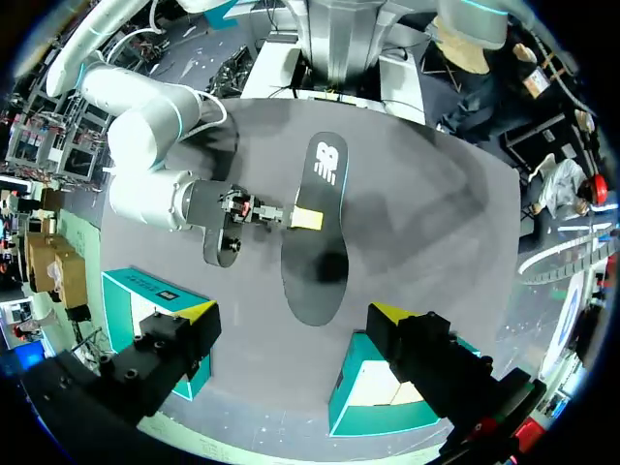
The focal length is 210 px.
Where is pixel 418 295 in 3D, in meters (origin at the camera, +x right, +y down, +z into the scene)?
(0.319, 0.176, 0.476)

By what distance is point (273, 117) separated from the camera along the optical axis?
1.692 ft

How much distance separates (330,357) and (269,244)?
1.166ft

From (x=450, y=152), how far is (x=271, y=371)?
0.85m

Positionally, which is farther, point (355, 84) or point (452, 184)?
point (355, 84)

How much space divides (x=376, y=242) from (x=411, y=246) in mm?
101

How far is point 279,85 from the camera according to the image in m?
0.74

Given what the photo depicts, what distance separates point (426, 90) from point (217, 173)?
180.9cm

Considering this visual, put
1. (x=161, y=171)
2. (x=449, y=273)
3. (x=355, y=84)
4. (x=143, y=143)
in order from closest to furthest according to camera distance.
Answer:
(x=143, y=143), (x=161, y=171), (x=449, y=273), (x=355, y=84)

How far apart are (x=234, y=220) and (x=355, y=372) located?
0.40 m

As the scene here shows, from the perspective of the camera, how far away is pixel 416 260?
0.48 m

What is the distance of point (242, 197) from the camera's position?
0.24 m

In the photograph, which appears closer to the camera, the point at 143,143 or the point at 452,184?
the point at 143,143

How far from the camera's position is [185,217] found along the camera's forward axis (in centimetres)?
26.1

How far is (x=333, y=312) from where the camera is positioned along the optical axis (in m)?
0.25

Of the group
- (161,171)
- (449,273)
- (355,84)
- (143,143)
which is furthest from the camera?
(355,84)

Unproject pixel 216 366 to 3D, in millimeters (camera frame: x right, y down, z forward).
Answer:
(-271, 428, 504)

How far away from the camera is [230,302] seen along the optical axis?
1.669ft

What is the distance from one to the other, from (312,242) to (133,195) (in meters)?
0.29

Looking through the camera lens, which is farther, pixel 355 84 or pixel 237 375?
pixel 355 84

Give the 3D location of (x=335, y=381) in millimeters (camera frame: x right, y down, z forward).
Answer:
(99, 442, 482)

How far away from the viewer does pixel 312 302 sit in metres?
0.26

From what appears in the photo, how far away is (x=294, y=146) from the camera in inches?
20.05
